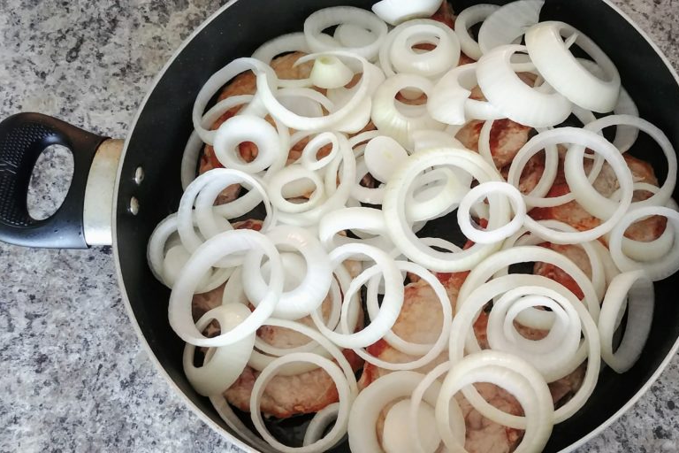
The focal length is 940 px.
(1) Estimate the thick onion slice at (472, 345)'s real width, not how big it looks in the image.
Solution: 7 centimeters
(2) What length does the silver ferrule on handle at (101, 193) have?
Solution: 5 centimeters
(3) What's the sliced onion at (401, 217)'s width?
Solution: 6 centimeters
